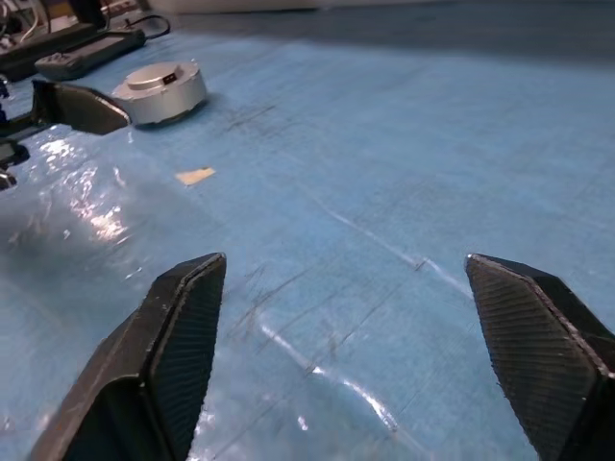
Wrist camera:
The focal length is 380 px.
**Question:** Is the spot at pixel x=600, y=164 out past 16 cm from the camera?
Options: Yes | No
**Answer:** Yes

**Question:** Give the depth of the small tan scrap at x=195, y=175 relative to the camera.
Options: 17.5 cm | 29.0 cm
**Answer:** 29.0 cm

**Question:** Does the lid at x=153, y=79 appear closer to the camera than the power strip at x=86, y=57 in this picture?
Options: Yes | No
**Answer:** Yes

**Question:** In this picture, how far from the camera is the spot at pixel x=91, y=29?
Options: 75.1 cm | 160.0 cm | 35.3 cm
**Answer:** 75.1 cm

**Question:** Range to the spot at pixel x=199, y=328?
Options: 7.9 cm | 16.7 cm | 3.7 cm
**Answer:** 7.9 cm

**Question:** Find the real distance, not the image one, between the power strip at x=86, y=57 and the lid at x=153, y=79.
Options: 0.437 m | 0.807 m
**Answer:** 0.437 m

